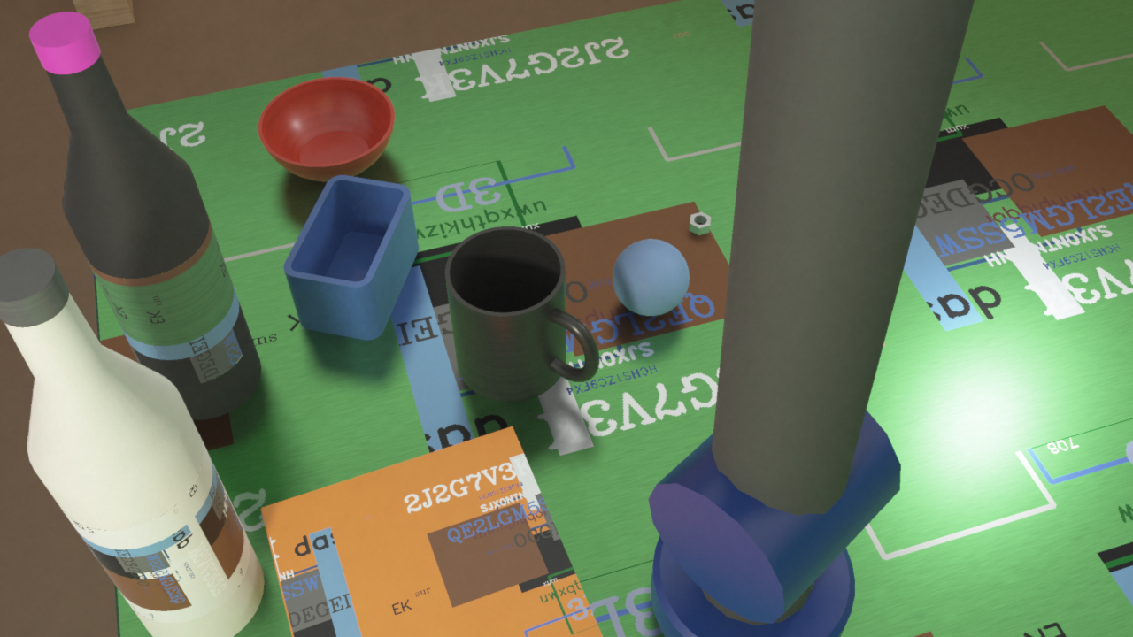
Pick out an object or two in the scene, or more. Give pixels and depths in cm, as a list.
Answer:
- mug (515,339): 73.9 cm
- ball (651,277): 80.1 cm

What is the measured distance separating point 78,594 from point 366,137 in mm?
849

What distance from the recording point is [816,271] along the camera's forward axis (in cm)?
42.5

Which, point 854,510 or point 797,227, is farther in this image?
point 854,510

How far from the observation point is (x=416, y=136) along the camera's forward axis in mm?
972

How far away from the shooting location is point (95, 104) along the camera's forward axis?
0.600 m

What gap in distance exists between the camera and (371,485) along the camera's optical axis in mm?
721

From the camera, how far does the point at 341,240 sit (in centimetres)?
88.7

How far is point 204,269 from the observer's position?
2.289 feet

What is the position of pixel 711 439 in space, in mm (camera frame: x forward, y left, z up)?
(599, -77, -64)

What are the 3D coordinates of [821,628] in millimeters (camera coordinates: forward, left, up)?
(650, -148, -179)

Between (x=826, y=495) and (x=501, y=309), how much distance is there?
34.6 cm

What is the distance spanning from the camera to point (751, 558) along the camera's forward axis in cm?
55.5

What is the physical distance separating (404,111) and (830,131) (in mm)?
670

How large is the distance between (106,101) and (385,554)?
0.307m

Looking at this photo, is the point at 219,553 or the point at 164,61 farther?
the point at 164,61

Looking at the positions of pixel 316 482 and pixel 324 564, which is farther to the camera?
pixel 316 482

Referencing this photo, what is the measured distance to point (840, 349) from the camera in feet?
1.509
